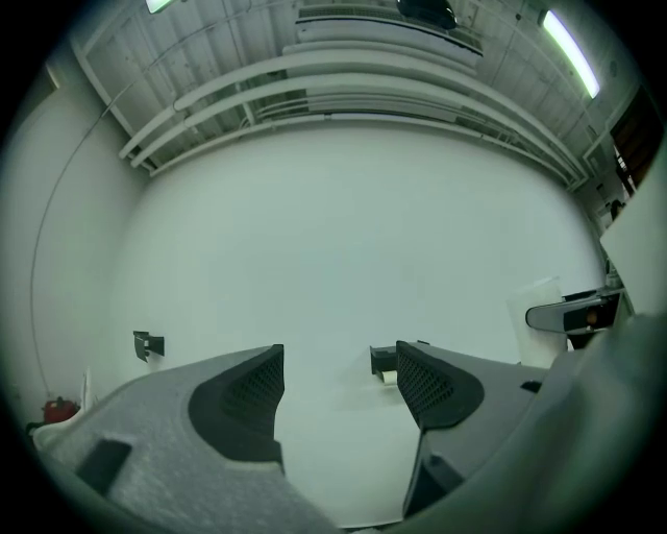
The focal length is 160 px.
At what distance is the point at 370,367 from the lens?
454 millimetres

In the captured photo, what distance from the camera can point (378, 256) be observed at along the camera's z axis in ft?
1.873

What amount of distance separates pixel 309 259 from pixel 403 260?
0.355 meters

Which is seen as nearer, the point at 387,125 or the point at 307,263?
the point at 307,263

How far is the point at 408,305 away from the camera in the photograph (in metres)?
0.509

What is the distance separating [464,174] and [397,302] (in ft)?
3.112

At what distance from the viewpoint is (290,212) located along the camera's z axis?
665mm

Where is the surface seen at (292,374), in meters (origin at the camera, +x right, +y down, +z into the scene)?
(-0.142, 0.357, 0.449)

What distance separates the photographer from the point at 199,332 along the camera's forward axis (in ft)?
1.663

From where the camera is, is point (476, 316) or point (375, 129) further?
point (375, 129)

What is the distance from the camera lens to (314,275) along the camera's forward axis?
55.7 cm

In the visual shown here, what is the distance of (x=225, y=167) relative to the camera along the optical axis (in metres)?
0.840

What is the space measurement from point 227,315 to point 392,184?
3.076 ft

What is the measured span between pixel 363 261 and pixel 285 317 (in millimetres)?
341

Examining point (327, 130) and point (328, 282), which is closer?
point (328, 282)

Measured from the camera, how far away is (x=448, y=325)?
1.573ft

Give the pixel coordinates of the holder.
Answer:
(385, 362)

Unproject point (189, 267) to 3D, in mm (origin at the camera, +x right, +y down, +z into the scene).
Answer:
(-714, 5, 606)
